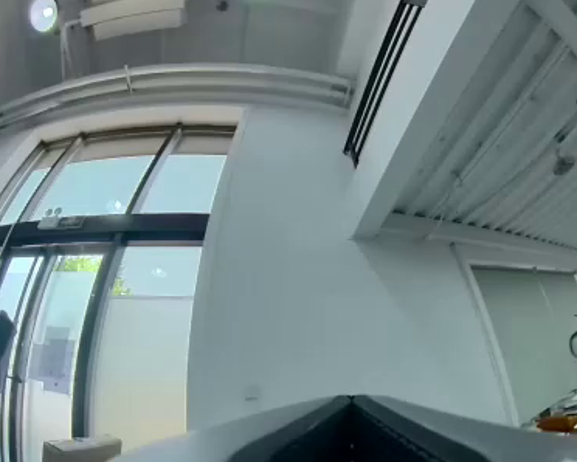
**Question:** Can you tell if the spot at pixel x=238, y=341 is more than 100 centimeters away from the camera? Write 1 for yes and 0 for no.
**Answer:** 1

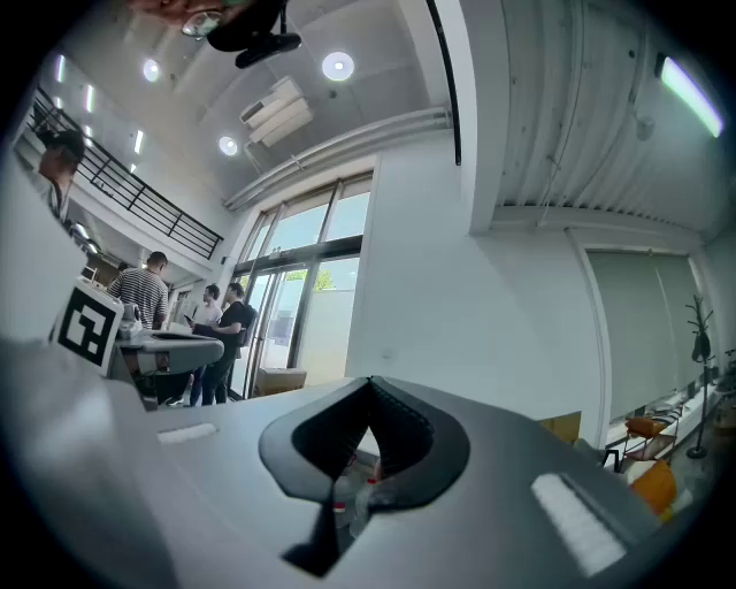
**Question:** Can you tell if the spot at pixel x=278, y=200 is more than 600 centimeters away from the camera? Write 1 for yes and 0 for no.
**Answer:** 0

